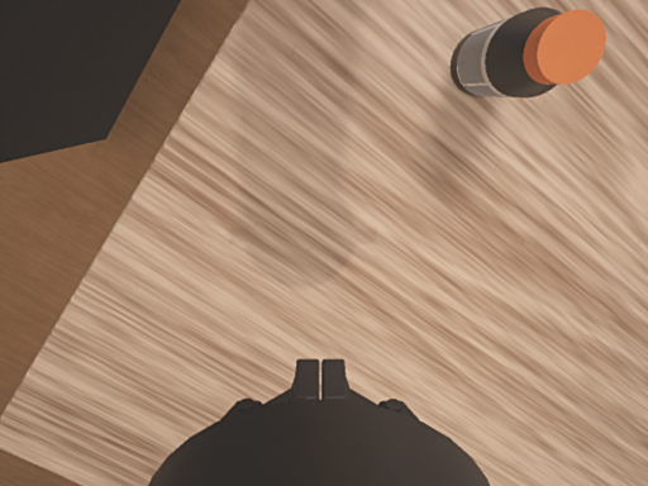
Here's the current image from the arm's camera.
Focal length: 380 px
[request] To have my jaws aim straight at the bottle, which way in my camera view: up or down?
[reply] up
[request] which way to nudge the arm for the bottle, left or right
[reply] right
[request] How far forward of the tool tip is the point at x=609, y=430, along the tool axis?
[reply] 19.8 cm
